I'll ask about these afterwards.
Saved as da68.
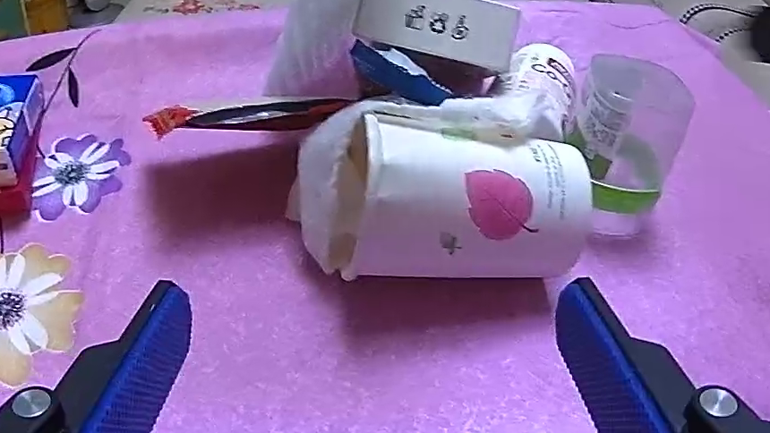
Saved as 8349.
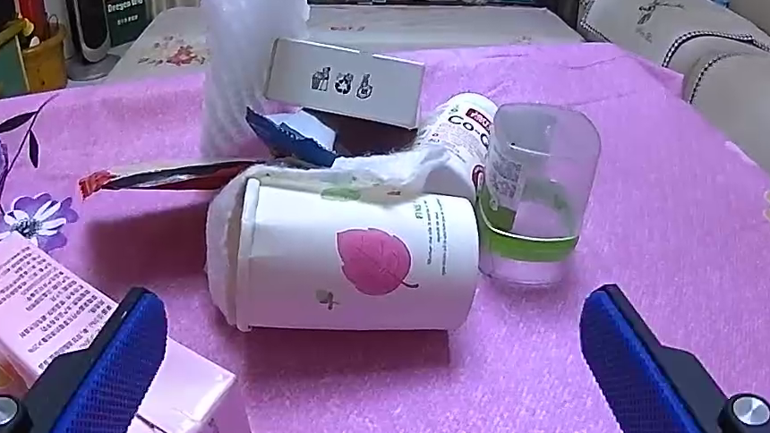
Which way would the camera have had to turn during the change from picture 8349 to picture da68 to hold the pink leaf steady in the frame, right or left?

Right.

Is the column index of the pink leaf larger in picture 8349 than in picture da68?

No.

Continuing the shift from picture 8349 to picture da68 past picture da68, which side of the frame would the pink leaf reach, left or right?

Right.

